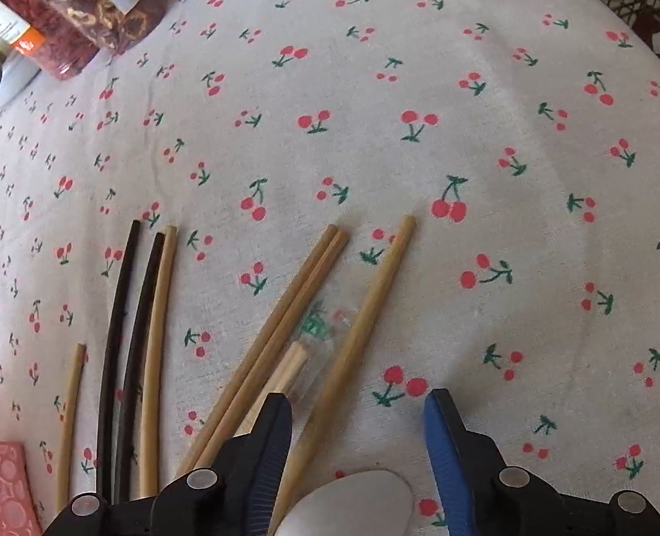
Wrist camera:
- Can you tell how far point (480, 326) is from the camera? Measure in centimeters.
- 12.0 centimeters
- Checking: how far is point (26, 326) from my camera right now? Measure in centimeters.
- 18.1 centimeters
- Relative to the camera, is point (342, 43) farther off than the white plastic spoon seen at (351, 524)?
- yes
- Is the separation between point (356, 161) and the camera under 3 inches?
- no
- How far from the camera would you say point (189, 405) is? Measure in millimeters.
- 141 millimeters
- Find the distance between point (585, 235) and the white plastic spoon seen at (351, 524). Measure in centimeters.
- 12.8 centimeters
